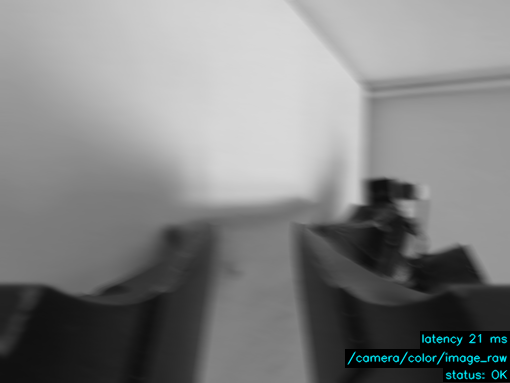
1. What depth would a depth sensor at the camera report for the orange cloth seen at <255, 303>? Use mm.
~208 millimetres
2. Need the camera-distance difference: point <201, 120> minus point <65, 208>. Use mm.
~64 millimetres
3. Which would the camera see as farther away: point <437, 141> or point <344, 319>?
Point <437, 141>
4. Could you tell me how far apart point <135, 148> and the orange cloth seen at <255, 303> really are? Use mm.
~130 millimetres
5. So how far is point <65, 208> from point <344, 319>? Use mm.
~95 millimetres
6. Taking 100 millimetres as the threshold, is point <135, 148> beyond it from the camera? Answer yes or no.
Yes
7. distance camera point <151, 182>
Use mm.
~138 millimetres
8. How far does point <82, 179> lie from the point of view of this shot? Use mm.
~110 millimetres
